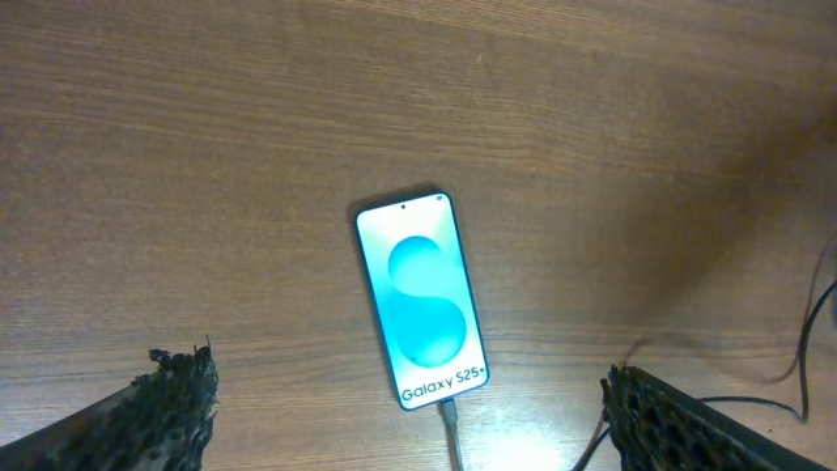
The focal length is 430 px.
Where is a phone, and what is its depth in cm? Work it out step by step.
Pixel: (408, 234)
Edge pixels: (400, 200), (446, 396)
Span in pixels = √((446 - 400)² + (396 - 200)²) = 201 px
Real span ≈ 15.6 cm
Distance = focal length · real span / span in pixels = 430 · 15.6 / 201 = 33.4 cm
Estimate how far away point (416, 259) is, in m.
0.318
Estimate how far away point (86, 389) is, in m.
0.275
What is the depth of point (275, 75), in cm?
29.7
